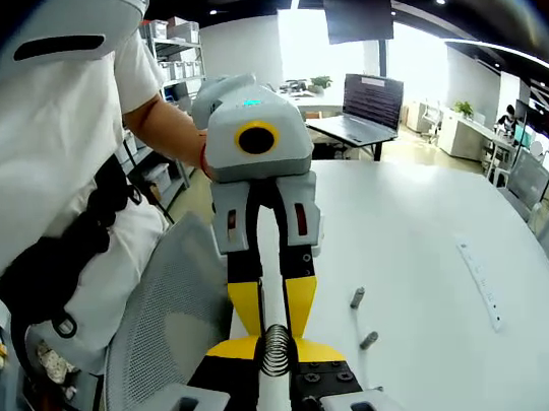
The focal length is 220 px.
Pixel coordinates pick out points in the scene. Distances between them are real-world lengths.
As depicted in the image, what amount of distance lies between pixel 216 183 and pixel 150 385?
0.913 feet

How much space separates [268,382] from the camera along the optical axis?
0.798ft

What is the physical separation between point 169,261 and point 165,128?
21.6cm

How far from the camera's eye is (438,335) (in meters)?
0.25

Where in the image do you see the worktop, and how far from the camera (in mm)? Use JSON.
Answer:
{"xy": [424, 281], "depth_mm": 353}

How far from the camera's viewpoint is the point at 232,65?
10.927 ft

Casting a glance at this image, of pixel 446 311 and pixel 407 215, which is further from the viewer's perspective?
pixel 407 215

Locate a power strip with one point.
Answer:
(479, 281)

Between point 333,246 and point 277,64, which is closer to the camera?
point 333,246

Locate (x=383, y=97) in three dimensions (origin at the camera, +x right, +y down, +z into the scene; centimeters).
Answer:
(44.7, -46.4, 73.2)

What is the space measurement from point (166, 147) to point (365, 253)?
0.44 metres

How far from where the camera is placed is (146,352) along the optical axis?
0.20 meters

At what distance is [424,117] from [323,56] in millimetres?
2172

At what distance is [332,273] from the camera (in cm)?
40.3

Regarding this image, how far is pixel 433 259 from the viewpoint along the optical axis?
15.54 inches

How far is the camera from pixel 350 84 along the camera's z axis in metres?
0.86

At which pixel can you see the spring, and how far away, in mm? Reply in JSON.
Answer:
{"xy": [278, 350], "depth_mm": 95}

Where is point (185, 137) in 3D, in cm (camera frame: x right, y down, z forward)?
(-12.5, -10.1, 27.9)

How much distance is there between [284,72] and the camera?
11.299 feet

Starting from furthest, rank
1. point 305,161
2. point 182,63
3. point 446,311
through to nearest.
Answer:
point 182,63 → point 446,311 → point 305,161
